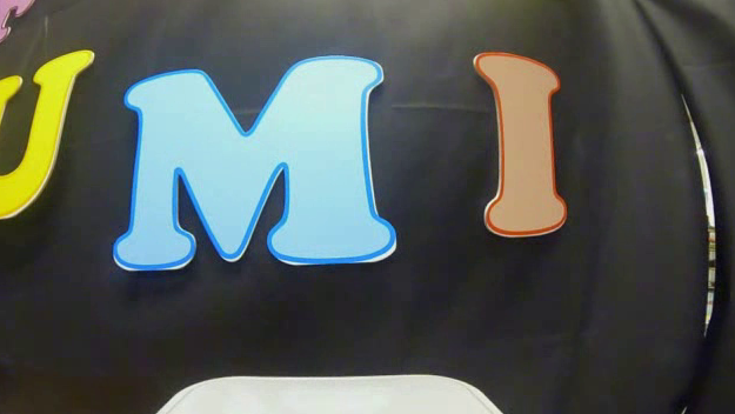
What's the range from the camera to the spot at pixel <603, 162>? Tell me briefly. The depth is 51.6 centimetres.
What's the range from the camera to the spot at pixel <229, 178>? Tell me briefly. The depth is 40.8 centimetres.
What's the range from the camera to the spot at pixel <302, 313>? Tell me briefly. The depth is 41.9 centimetres.
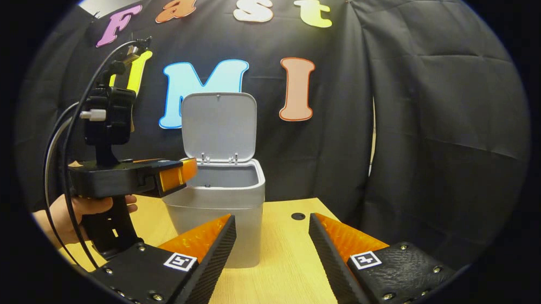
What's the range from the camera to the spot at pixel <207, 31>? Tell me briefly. The depth is 51.4 centimetres.
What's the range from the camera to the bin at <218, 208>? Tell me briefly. The depth is 26.6 centimetres.
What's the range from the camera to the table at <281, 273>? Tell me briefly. The depth is 30.7 centimetres.
